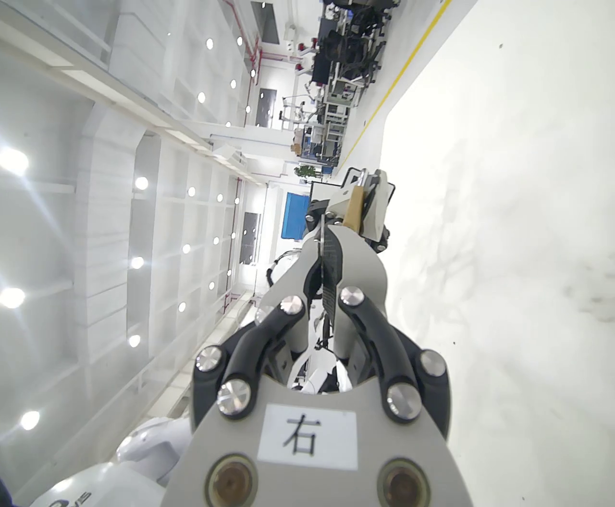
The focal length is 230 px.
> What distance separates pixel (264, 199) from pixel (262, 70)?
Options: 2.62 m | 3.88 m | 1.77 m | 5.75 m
3.88 m
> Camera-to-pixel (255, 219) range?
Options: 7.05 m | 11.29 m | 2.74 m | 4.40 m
7.05 m
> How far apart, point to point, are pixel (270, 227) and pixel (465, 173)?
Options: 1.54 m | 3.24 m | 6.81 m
6.81 m
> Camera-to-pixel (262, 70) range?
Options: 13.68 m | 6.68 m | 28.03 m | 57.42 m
6.68 m
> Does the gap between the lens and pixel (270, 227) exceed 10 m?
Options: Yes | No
No
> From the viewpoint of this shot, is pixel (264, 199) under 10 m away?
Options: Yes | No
Yes
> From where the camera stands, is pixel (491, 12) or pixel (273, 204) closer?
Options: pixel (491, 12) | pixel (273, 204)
pixel (491, 12)
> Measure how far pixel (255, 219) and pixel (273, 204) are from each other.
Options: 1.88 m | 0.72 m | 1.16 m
0.72 m
